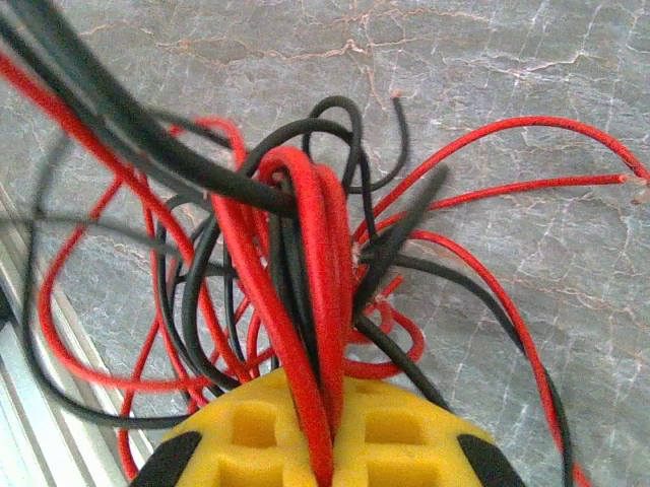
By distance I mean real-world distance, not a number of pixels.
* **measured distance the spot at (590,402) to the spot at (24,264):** 36 centimeters
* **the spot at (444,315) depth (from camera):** 17 centimeters
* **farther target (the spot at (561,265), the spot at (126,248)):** the spot at (126,248)
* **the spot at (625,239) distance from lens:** 14 centimeters
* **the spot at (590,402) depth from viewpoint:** 14 centimeters
